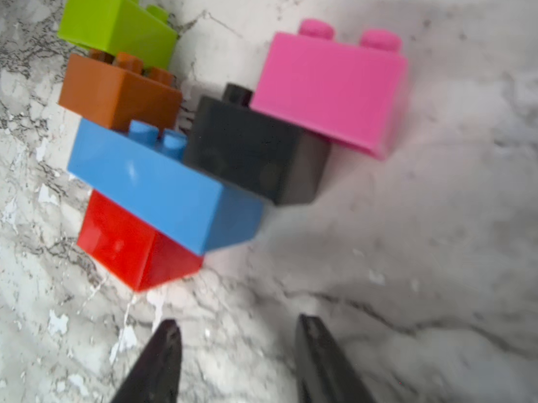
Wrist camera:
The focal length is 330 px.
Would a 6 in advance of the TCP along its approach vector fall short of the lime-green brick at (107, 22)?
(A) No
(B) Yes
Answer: (A) No
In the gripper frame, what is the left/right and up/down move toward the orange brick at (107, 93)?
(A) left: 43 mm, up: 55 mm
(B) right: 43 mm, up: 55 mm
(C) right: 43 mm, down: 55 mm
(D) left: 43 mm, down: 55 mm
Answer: (A) left: 43 mm, up: 55 mm
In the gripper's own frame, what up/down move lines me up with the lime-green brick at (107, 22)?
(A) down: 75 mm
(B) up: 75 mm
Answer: (B) up: 75 mm
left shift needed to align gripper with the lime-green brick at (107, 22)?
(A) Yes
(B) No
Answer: (A) Yes
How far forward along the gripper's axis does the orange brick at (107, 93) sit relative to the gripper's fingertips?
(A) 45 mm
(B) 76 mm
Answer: (A) 45 mm
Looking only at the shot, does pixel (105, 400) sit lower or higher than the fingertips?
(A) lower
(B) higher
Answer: (A) lower
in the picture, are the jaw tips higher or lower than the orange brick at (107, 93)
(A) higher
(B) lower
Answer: (B) lower
